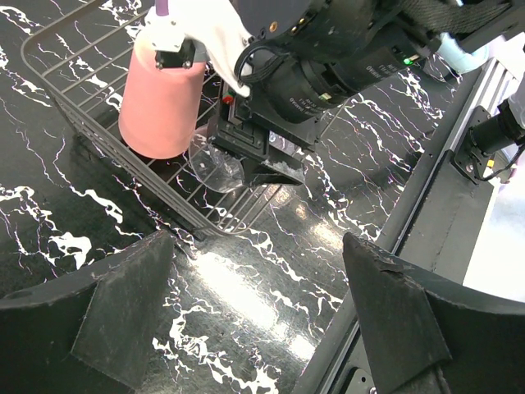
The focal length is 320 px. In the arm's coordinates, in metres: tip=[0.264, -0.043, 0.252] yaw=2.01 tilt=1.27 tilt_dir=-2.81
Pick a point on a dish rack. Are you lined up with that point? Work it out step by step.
Dish rack: at (79, 61)
Spot straight below the gripper: (189, 293)
Offset right in the image: about -0.167 m
Offset up in the image: about 0.272 m
Image right, in the arm's axes = (cos(yaw), sin(yaw)) = (cos(2.01), sin(2.01)) = (-0.425, 0.905)
Image up, in the arm's axes = (-sin(yaw), cos(yaw)) = (-0.905, -0.425)
Move = offset right * image right + offset up * image up = -0.167 * (-0.425, 0.905) + 0.272 * (-0.905, -0.425) = (-0.175, -0.267) m
New position = tip + move = (0.264, -0.043) + (-0.175, -0.267) = (0.089, -0.310) m
Distance to move = sqrt((-0.175)^2 + (-0.267)^2) = 0.319 m
Lined up (within 0.02 m)? 0.319 >= 0.02, so no
